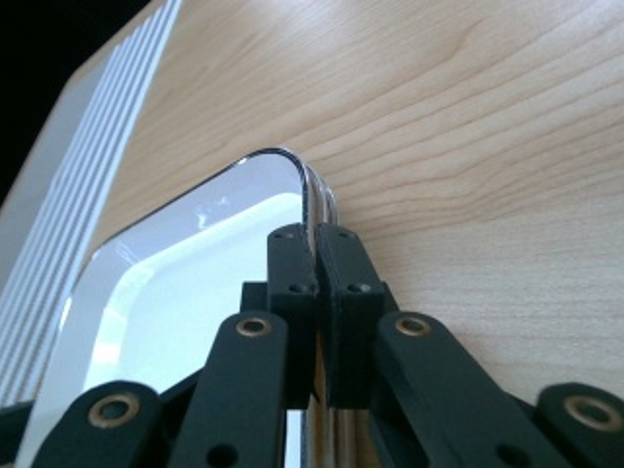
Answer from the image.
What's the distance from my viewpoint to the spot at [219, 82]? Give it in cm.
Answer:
28.1 centimetres.
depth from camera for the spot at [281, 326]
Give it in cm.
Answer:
The spot at [281, 326] sits about 7.0 centimetres away.
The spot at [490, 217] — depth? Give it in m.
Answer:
It's roughly 0.126 metres from the lens.
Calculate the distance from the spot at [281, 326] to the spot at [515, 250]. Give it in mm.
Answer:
Just about 76 millimetres.
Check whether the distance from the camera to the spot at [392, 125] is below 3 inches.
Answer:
nope
